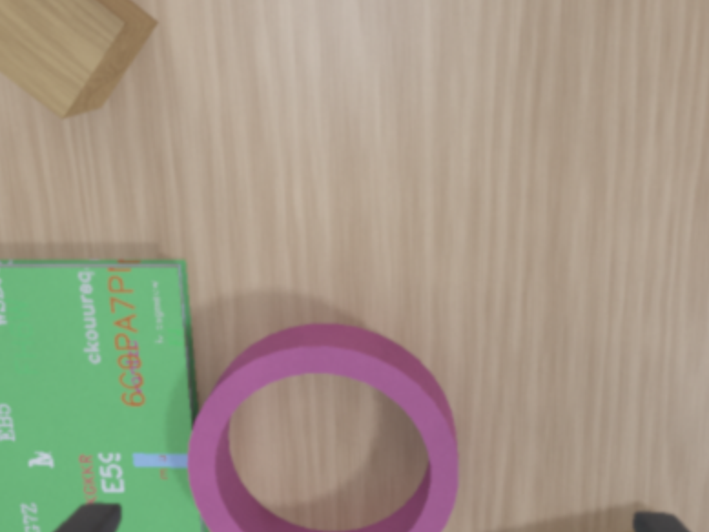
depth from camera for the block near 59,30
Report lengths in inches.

10.5 inches

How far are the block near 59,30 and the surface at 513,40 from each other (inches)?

5.4 inches

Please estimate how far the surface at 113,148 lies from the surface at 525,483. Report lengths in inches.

7.5 inches

